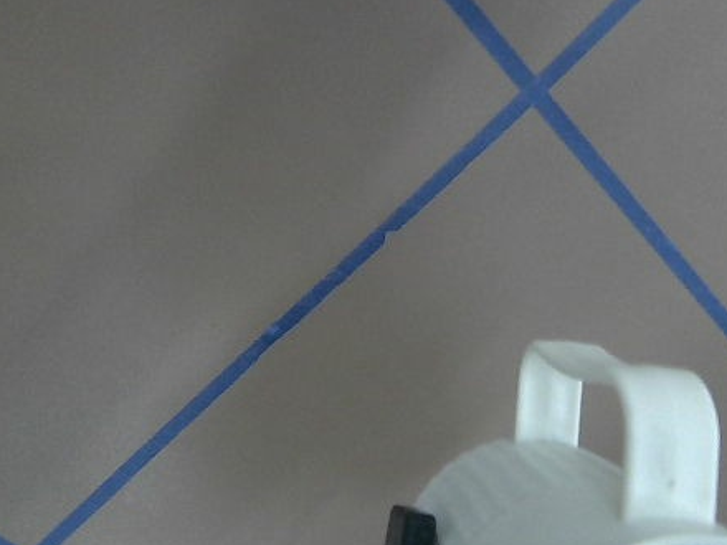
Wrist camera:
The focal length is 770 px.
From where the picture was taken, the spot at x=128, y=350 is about four hundred thirteen millimetres away.
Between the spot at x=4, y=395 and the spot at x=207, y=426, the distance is one hundred eight millimetres.
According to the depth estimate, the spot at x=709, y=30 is three hundred eighty-five millimetres from the camera.
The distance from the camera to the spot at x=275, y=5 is three hundred fifty-two millimetres.
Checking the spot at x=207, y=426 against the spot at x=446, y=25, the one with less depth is the spot at x=446, y=25.
